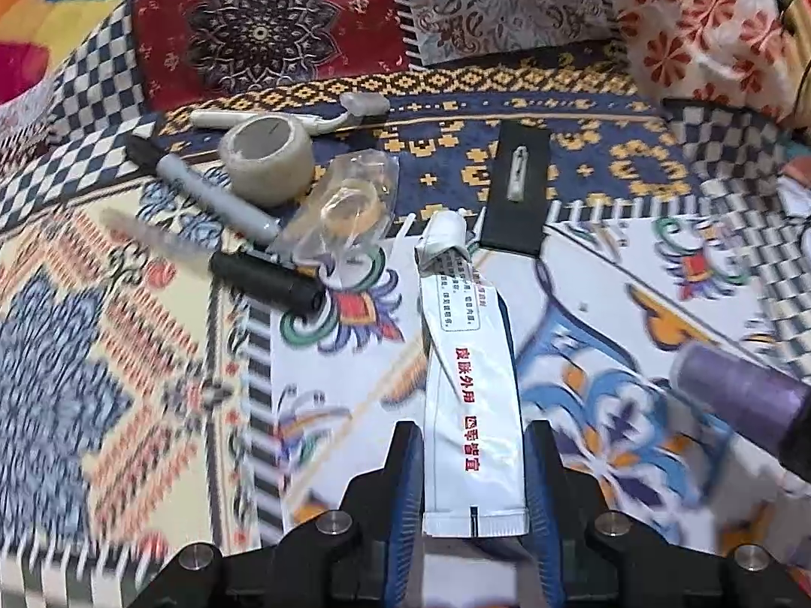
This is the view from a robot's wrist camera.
Is the black card at <516, 186>'s center x pixel coordinate less than the black cylinder at <268, 282>'s?
=> No
If the grey marker at <204, 190> and the white ointment tube at <467, 378> traded places in a tray, with the white ointment tube at <467, 378> moving to where the grey marker at <204, 190> is, which way in the image would the white ointment tube at <467, 378> move, left or right?
=> Left
A curtain drawn sideways across the camera's view hides the white ointment tube at <467, 378> sooner than the grey marker at <204, 190>. Was it drawn from the right or left?
=> Right
If a visual-servo error is the black cylinder at <268, 282>'s pixel position minus the black card at <516, 186>'s, does the x part of that error point left or right?
=> Left
Moving the tape roll at <268, 158> the greatest distance sideways to touch a side border, which border, left or right, would it touch?
=> Right
For the tape roll at <268, 158> to come late in a sideways sweep across the picture, which side should the sweep start on, right or left?
=> Right
